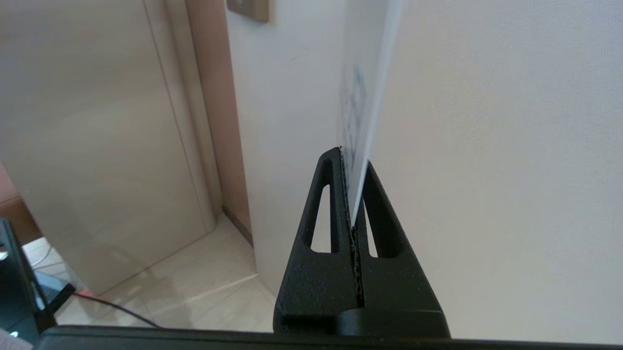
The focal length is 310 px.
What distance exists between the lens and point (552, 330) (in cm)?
30.3

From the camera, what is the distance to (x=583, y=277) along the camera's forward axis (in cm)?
25.8

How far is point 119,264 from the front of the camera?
0.967 m

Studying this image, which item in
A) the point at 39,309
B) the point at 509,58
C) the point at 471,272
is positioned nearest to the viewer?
the point at 509,58

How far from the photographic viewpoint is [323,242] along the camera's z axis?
614 mm

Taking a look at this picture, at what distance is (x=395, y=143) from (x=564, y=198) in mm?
158

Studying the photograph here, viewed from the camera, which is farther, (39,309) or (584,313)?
(39,309)

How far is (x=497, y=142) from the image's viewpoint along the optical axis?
26.2 cm

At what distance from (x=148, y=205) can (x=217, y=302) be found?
369mm

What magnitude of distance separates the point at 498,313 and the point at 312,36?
1.244 ft

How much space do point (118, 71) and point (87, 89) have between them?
0.075 metres

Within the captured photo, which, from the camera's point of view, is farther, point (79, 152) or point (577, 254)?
point (79, 152)

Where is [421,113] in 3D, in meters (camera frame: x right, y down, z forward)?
(0.106, -0.062, 0.304)

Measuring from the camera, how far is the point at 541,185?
251 millimetres

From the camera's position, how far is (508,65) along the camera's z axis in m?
0.230

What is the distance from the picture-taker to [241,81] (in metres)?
0.543

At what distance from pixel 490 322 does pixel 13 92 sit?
2.896ft

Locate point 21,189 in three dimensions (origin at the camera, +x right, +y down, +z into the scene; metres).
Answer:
(-0.651, 0.028, 0.691)

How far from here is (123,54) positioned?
0.689m

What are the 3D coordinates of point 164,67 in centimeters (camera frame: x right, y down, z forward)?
(-36.4, -26.8, 76.3)

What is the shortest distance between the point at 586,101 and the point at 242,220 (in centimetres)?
103.0

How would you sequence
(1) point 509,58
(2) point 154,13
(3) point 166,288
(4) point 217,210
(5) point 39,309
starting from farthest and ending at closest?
(4) point 217,210 → (3) point 166,288 → (2) point 154,13 → (5) point 39,309 → (1) point 509,58

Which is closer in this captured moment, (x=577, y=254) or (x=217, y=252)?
(x=577, y=254)
